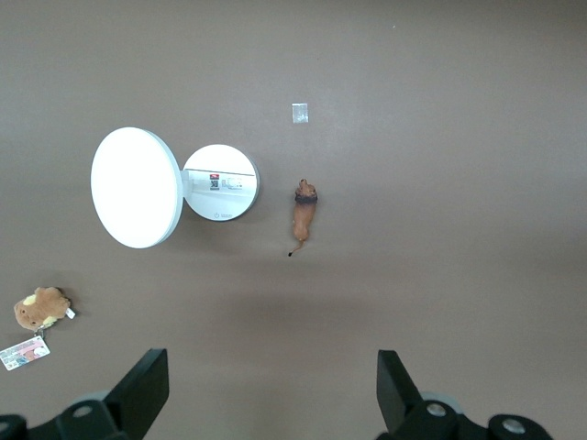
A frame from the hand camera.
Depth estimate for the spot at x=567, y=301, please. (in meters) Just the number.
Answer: 0.591
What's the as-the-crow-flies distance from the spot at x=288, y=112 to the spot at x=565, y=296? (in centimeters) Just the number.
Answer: 55.2
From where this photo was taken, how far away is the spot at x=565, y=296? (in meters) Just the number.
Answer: 0.590
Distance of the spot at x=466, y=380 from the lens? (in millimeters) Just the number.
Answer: 613
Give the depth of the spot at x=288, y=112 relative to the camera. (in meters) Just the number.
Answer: 0.564
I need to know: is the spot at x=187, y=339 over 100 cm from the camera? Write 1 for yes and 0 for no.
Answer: 0
